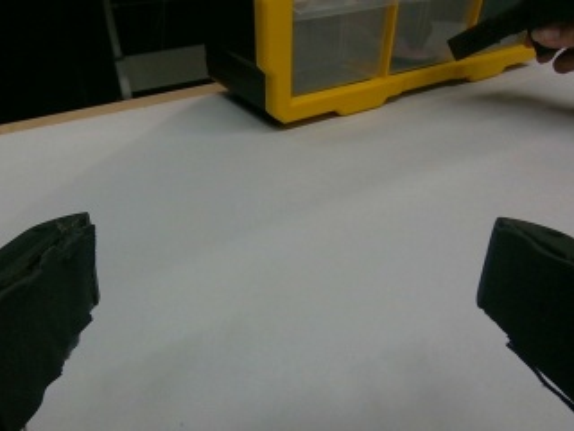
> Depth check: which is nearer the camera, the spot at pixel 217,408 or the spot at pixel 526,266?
the spot at pixel 526,266
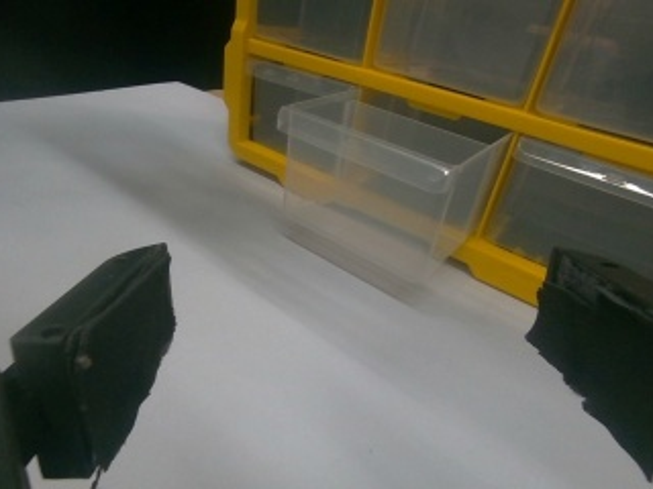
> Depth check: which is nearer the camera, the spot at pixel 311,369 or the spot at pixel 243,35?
the spot at pixel 311,369
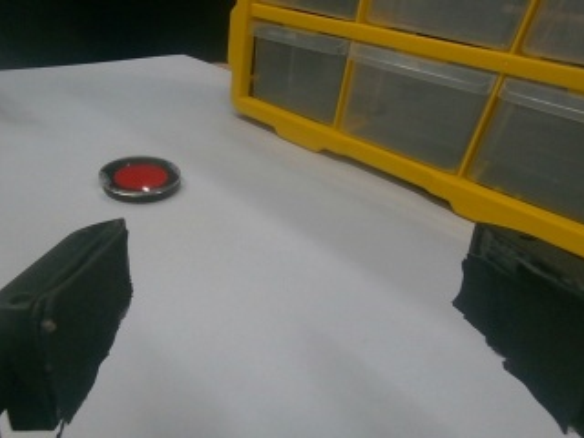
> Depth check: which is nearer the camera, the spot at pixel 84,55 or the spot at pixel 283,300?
the spot at pixel 283,300
